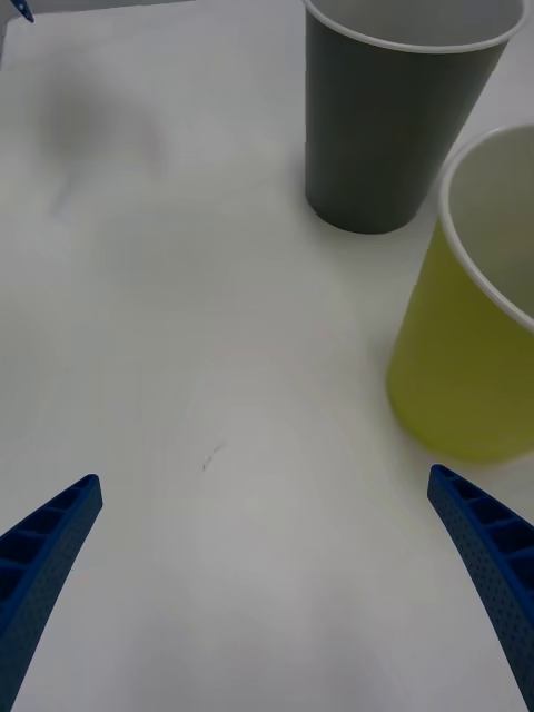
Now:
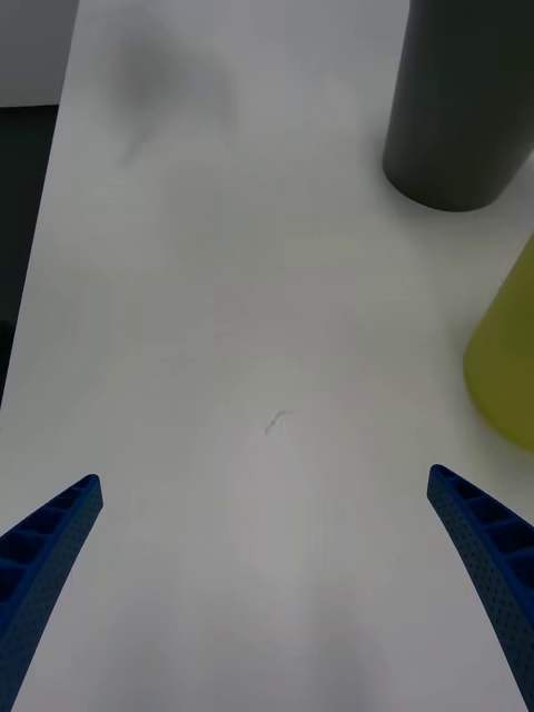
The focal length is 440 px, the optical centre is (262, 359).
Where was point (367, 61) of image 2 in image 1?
[288, 88]
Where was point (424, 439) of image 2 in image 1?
[348, 457]
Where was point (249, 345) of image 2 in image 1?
[181, 380]
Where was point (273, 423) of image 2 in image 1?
[206, 454]
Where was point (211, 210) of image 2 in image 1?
[141, 248]
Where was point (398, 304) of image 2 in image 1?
[322, 327]
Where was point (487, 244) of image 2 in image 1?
[404, 262]
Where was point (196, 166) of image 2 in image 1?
[125, 204]
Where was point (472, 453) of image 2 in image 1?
[392, 465]
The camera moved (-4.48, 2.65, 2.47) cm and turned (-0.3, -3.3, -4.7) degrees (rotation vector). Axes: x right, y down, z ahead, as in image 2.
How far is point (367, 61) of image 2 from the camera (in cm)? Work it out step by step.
Match in image 1: (288, 88)
Lens distortion: too large to triangulate
Estimated depth ≈ 66.1 cm
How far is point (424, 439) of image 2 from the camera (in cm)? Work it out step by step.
Match in image 1: (348, 457)
Lens distortion: small
Without the rotation = (348, 457) rotated by (0.3, 3.3, 4.7) degrees = (366, 464)
Shift in x = 366 − 424 = -58 px
Pixels from centre = 366 − 262 = 104 px
Depth = (focal length × move right − pixels from centre × move ahead) / shift = (440 × (-4.48) − 104 × 2.47) / (-58) = (-1971.2 − 256.88) / (-58) = -2228.08 / (-58) = 38.4 cm
